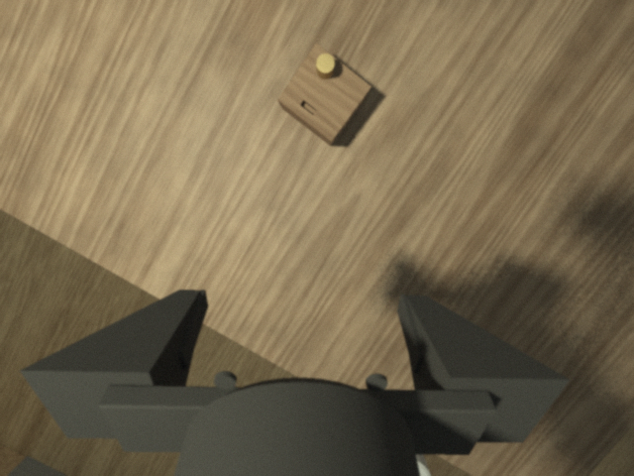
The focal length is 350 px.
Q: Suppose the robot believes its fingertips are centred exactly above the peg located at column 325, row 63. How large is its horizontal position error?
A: About 14.3 centimetres
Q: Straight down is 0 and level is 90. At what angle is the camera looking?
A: About 10°
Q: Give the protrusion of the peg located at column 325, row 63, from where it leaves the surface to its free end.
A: About 2.2 centimetres
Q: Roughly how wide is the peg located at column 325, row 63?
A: About 1.6 centimetres
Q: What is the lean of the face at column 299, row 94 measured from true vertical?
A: About 89°
